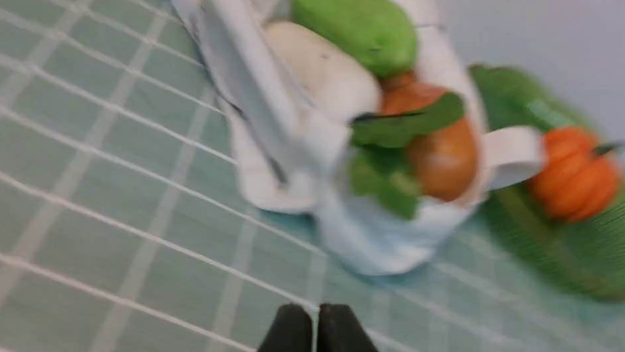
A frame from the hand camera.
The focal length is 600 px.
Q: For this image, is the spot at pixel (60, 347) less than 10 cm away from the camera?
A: no
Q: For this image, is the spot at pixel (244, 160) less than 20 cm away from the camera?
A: no
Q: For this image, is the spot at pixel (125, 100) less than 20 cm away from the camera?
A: no
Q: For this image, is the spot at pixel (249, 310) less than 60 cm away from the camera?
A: yes
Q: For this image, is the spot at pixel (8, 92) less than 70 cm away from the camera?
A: yes
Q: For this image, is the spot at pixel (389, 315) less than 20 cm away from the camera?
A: no
